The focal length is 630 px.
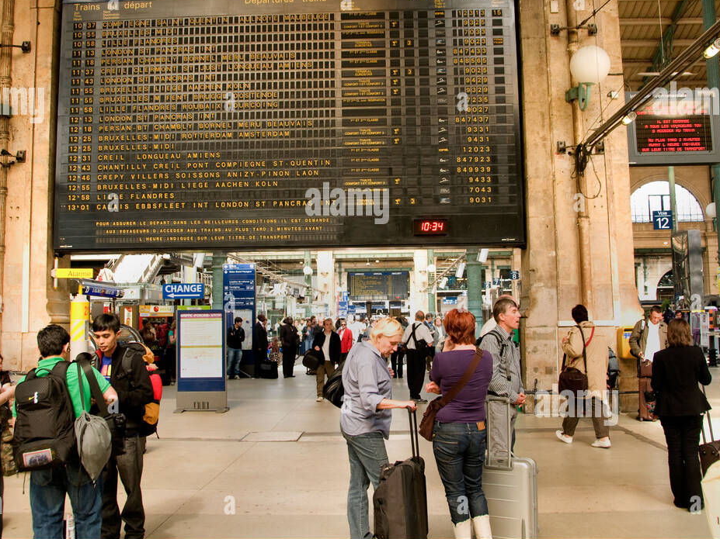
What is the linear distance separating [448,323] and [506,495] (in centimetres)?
121

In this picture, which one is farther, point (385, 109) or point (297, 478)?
point (385, 109)

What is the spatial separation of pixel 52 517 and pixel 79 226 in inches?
242

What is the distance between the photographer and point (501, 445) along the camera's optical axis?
438 cm

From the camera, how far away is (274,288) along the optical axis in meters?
35.7

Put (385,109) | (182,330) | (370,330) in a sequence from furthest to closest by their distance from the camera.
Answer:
(182,330), (385,109), (370,330)

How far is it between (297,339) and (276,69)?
1065 cm

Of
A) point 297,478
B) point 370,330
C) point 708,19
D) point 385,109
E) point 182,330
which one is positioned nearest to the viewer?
point 370,330

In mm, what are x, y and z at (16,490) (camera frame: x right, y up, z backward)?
(-3324, -2138, -6166)

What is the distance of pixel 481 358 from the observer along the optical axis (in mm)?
4150

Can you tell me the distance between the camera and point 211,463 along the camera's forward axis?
274 inches

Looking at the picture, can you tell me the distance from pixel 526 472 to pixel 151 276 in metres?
16.7

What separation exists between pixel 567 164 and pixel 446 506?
574cm

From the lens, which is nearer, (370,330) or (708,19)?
(370,330)

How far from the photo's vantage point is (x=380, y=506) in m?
3.94

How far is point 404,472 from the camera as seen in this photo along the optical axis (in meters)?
3.94

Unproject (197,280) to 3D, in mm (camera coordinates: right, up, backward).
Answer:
(-5274, -344, -20482)

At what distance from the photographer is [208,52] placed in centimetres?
911

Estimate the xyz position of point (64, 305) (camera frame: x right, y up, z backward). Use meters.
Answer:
(-4.54, -0.54, -9.66)

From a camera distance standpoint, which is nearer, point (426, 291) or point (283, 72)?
point (283, 72)

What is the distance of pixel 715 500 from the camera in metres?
3.78

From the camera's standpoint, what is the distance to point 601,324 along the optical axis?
921 centimetres

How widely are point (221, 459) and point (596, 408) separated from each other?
4.36 m
